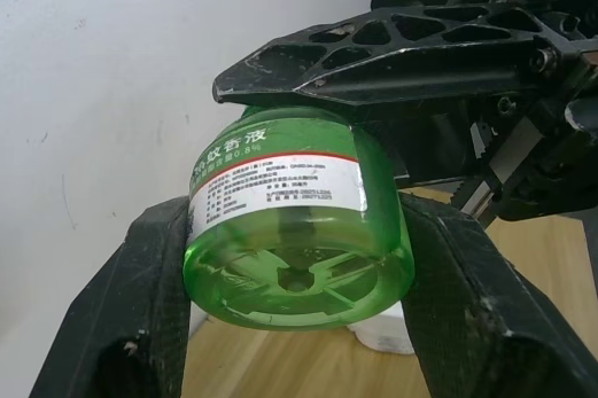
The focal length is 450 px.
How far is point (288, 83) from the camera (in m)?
0.088
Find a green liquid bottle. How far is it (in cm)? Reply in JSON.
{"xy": [294, 234], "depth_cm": 7.1}
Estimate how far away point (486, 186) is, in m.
0.123
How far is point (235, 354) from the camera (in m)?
0.389
